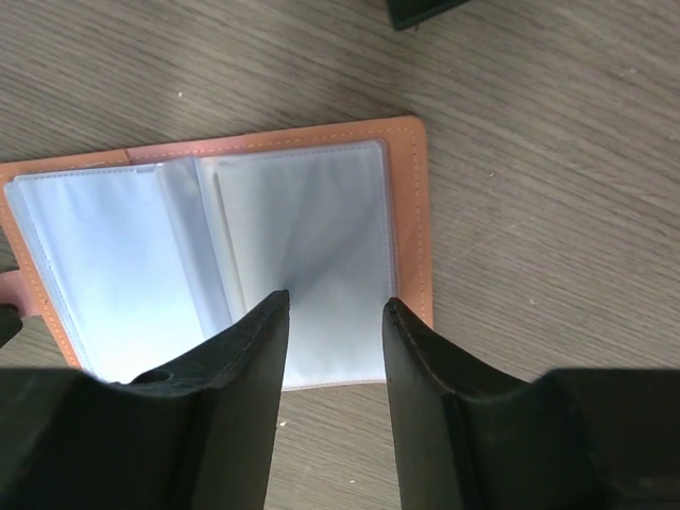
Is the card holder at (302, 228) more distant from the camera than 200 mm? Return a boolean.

false

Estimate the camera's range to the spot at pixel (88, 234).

Somewhere near 15.1 cm.

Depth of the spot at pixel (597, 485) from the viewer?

I'd say 3.1 cm.

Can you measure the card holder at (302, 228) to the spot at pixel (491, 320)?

That's roughly 8.1 cm.

